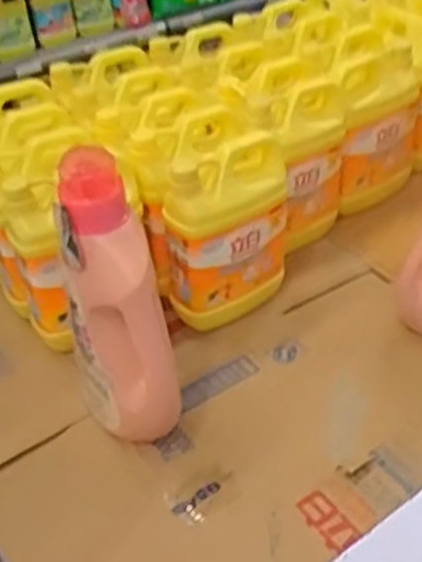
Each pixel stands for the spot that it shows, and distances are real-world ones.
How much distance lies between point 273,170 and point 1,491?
0.46 meters

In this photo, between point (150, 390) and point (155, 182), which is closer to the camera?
point (150, 390)

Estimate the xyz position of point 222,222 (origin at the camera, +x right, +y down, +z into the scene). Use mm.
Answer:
(13, -64, 799)

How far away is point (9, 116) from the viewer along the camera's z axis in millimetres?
892

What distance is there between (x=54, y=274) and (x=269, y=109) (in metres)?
0.33

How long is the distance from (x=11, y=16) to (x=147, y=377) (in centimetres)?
224.8

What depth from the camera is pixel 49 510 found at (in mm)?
752

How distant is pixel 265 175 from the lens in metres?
0.82

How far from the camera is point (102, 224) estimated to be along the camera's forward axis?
0.65 m

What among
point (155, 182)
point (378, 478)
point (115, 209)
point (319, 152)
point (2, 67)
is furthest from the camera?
point (2, 67)

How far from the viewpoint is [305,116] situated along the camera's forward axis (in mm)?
915

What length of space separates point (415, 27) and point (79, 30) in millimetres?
1986

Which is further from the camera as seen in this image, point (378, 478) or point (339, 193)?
point (339, 193)

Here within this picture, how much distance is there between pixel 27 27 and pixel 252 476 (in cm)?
235.5

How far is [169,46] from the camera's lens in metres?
1.08

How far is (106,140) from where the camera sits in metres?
0.88

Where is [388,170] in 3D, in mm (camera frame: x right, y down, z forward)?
(262, -163, 1062)

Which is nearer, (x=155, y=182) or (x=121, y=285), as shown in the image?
(x=121, y=285)

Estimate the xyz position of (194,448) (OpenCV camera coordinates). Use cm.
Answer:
(-1.8, 17.7, 75.6)

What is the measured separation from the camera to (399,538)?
0.65m

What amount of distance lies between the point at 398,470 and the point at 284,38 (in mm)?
638

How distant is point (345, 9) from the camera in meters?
1.16

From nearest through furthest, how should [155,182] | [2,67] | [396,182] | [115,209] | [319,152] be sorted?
[115,209] → [155,182] → [319,152] → [396,182] → [2,67]
